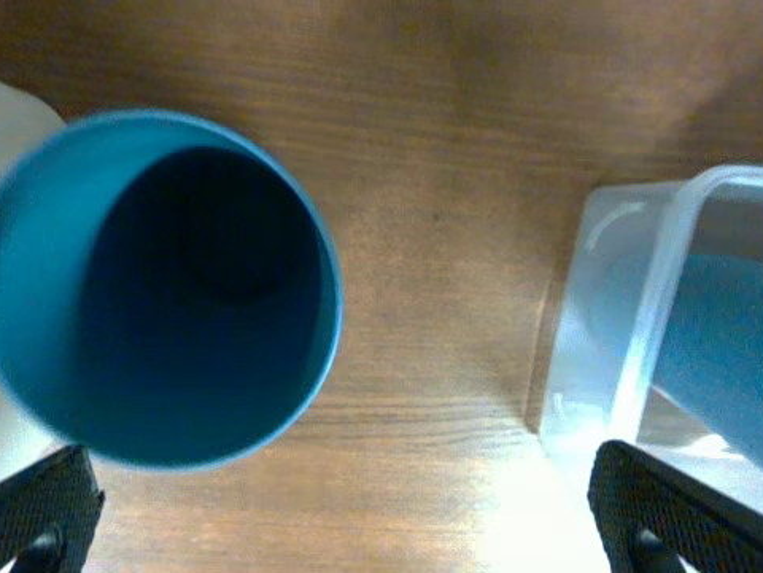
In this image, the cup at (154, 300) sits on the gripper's left.
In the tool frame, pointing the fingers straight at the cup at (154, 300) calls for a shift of 8.6 centimetres to the left and 3.3 centimetres down.
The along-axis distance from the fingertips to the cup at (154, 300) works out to 13.2 centimetres.
